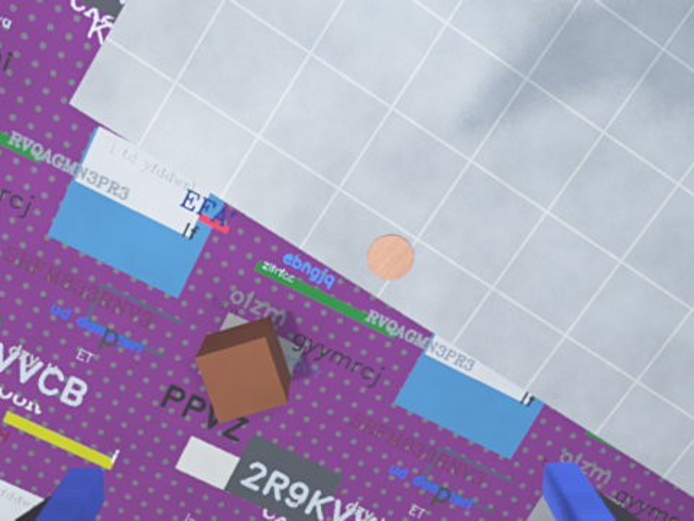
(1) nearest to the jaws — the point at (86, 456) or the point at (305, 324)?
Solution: The point at (305, 324).
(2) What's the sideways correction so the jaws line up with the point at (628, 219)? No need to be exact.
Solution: Right by 16 cm.
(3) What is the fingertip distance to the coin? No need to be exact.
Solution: 25 cm.
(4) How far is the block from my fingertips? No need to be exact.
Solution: 23 cm.
